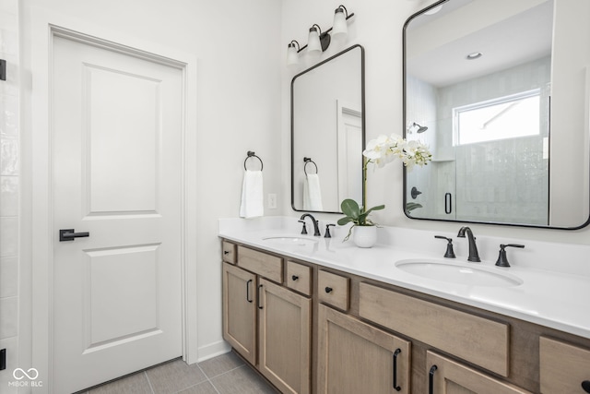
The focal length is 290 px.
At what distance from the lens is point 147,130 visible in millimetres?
1853

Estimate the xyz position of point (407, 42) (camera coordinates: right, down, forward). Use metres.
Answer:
(0.57, -0.79, 1.50)

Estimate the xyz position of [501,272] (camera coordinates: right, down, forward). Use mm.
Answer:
(741, 272, 1052)

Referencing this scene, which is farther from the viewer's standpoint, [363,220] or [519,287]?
[363,220]

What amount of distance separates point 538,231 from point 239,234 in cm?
161

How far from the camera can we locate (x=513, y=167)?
1.16 metres

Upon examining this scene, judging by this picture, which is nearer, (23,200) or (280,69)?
(23,200)

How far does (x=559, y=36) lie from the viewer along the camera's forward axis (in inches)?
41.4

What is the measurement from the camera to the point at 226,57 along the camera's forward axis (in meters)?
2.12

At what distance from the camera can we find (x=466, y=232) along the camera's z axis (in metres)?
1.22

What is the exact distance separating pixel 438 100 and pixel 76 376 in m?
2.41

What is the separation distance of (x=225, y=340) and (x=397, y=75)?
2009mm

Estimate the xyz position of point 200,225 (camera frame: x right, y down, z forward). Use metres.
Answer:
(-0.64, 0.19, 1.99)

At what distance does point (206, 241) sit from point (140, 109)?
94 centimetres

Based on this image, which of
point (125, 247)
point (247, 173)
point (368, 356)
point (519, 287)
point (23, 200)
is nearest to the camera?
point (519, 287)

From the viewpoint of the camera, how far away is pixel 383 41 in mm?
1624

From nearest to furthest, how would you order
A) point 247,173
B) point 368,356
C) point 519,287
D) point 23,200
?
point 519,287, point 368,356, point 23,200, point 247,173

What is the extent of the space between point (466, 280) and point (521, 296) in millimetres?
383

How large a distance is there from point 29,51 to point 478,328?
2.19 m

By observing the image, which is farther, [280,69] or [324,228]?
[280,69]

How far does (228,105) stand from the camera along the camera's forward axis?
2.12 m

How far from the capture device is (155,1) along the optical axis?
1.83 meters

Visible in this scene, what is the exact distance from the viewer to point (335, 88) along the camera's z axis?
192 centimetres
